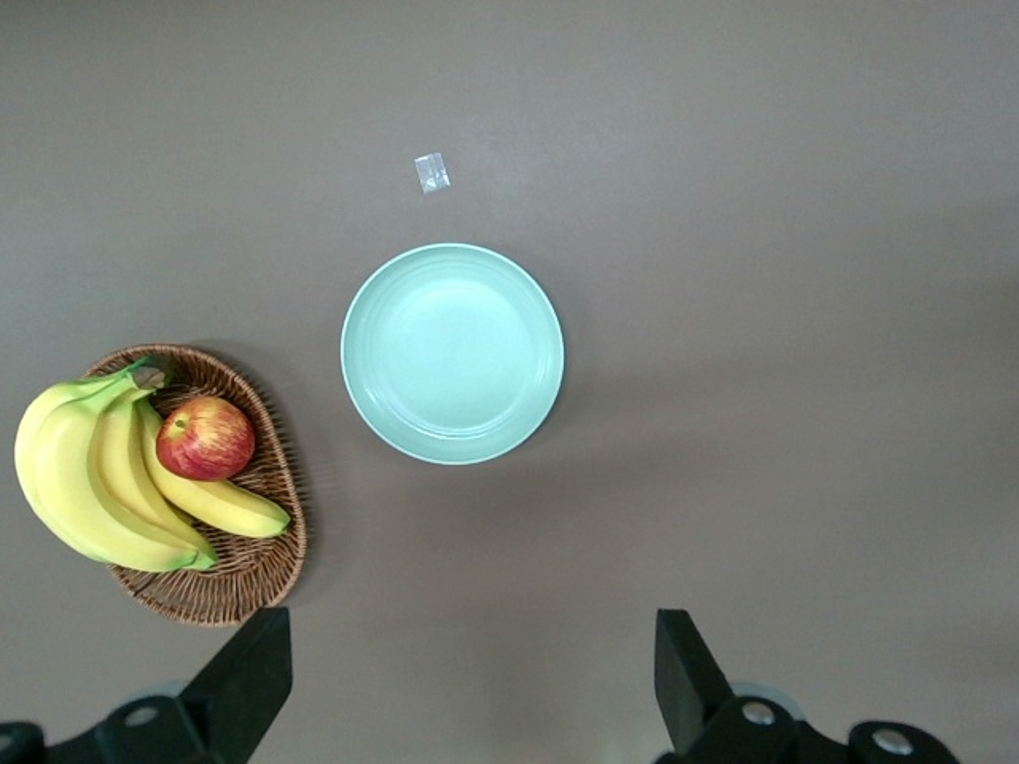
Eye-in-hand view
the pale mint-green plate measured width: 19.8cm
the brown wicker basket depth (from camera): 61.3cm
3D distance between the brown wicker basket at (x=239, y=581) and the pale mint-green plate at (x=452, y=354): 31.7cm
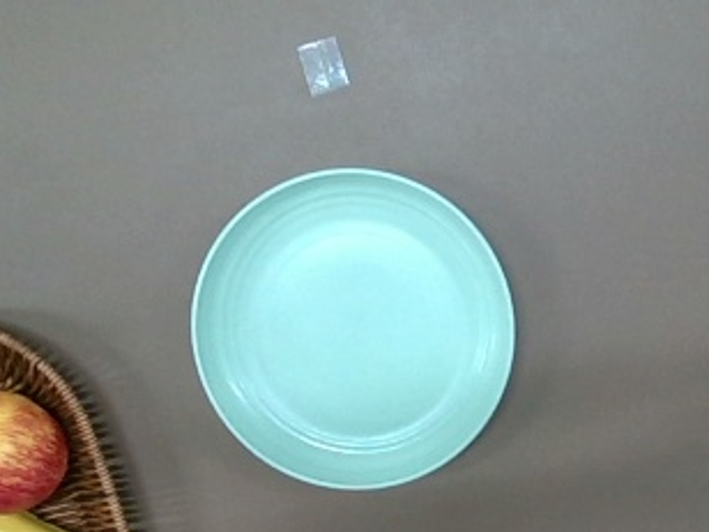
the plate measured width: 19.9cm
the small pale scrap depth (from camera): 53.6cm
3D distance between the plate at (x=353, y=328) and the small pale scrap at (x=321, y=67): 15.8cm
